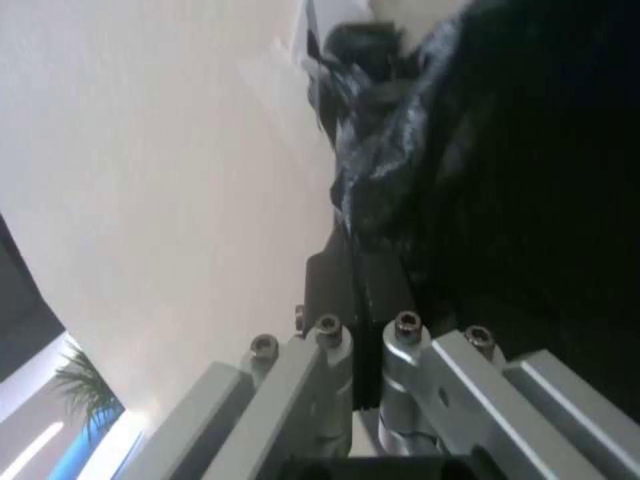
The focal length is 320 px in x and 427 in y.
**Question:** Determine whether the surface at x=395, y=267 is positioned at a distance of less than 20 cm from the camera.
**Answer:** Yes.

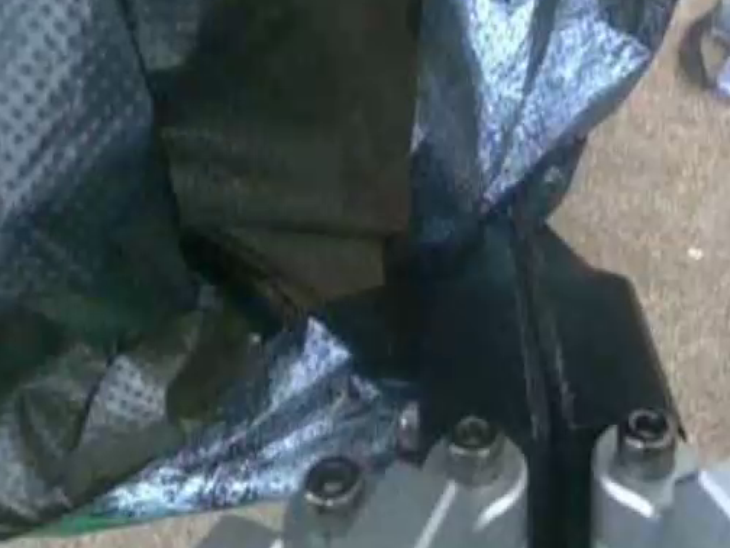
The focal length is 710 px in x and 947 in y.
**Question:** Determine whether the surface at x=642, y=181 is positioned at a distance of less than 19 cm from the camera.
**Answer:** No.

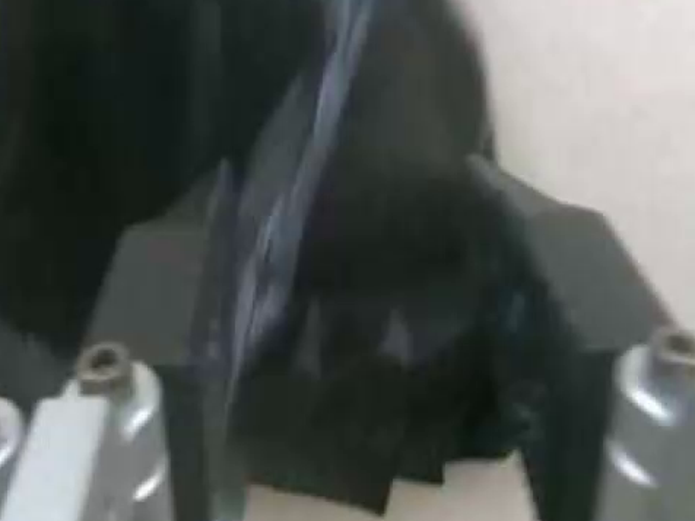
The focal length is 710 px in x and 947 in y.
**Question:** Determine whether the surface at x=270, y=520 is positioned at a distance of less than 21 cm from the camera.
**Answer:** No.

